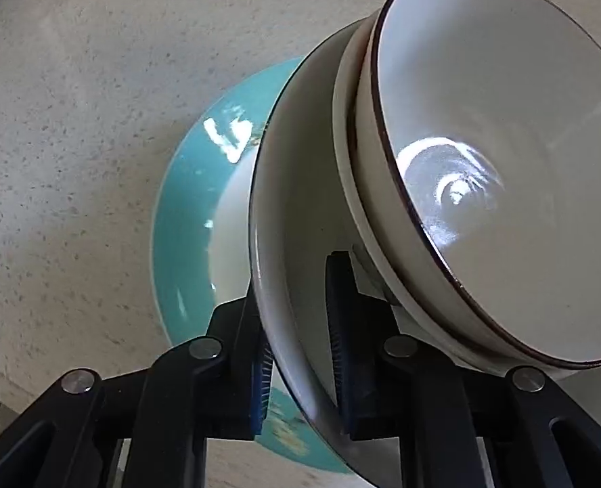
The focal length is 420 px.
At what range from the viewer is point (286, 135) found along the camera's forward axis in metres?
0.10

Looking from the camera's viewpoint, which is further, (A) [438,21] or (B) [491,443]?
(A) [438,21]

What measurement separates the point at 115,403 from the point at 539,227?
5.45 inches

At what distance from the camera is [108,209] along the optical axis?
0.20m

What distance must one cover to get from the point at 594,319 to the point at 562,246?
0.03m

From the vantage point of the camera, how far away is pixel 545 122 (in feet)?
0.44

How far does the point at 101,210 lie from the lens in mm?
202

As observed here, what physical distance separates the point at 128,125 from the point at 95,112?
0.02 meters

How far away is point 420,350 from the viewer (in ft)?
0.26

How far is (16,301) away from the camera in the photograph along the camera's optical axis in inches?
7.14

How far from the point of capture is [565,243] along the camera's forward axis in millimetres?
128

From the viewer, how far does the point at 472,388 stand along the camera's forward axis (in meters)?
0.07

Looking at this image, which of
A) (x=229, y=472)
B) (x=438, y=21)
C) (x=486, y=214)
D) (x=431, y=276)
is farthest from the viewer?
(x=229, y=472)

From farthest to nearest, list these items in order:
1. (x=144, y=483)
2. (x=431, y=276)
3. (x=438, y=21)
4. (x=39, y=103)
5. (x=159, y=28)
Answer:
(x=159, y=28) → (x=39, y=103) → (x=438, y=21) → (x=431, y=276) → (x=144, y=483)

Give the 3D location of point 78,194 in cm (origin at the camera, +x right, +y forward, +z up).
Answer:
(-11.9, 20.1, 2.2)

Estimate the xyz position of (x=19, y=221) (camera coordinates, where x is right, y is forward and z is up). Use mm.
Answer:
(-152, 191, 5)

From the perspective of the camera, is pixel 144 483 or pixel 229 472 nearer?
pixel 144 483

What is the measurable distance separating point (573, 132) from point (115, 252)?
21.3 cm

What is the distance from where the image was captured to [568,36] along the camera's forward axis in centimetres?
11.6

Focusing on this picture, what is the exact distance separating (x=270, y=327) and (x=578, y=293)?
0.10m

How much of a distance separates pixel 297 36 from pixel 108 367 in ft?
0.75

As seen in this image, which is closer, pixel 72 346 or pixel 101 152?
pixel 72 346

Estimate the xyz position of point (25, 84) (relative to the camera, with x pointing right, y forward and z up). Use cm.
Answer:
(-17.5, 20.9, 9.1)
